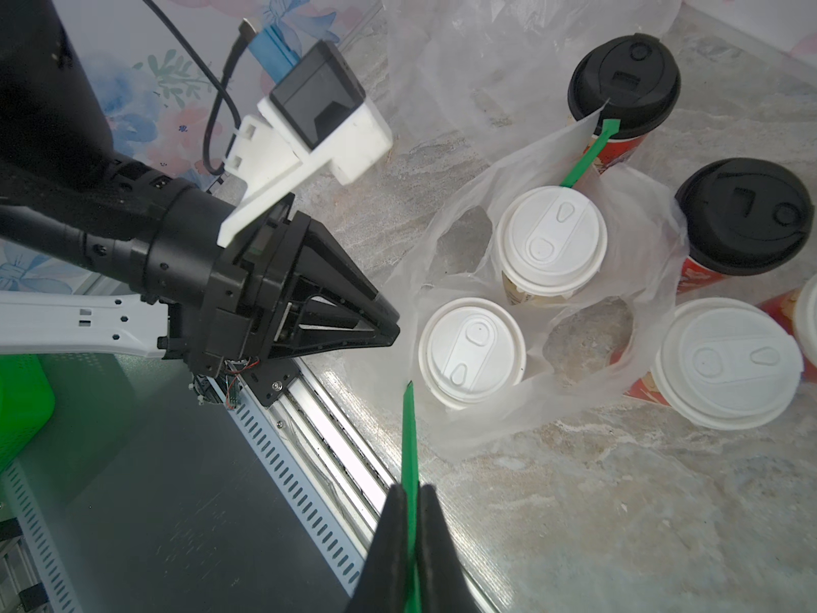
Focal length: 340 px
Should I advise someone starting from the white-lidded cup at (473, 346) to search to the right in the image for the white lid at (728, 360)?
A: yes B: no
A
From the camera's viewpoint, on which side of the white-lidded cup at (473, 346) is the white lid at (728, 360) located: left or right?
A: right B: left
A
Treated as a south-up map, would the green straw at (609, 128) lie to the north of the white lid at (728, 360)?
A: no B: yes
A
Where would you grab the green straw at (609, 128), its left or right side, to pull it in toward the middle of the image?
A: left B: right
A
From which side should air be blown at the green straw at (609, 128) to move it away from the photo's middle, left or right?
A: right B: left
B
